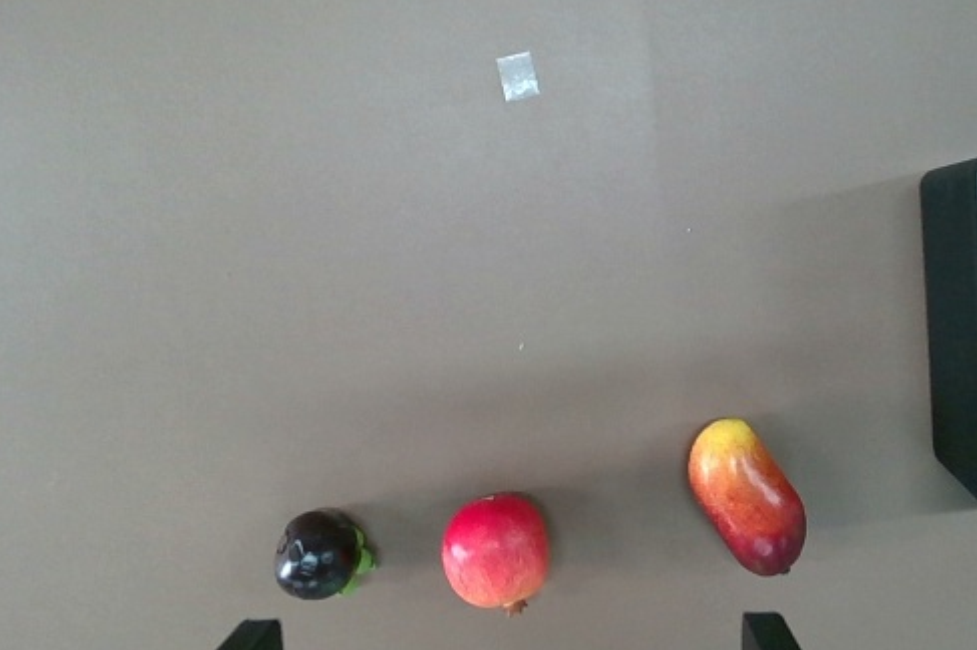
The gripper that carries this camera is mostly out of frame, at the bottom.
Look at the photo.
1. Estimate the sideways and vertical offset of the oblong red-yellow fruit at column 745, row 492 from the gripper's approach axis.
right 0.135 m and down 0.078 m
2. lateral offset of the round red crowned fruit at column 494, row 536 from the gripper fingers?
left 0.040 m
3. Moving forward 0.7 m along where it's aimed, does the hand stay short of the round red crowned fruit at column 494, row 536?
no
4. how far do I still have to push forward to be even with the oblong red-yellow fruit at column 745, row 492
about 0.374 m
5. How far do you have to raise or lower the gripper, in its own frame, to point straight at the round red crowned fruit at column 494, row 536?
down 0.106 m
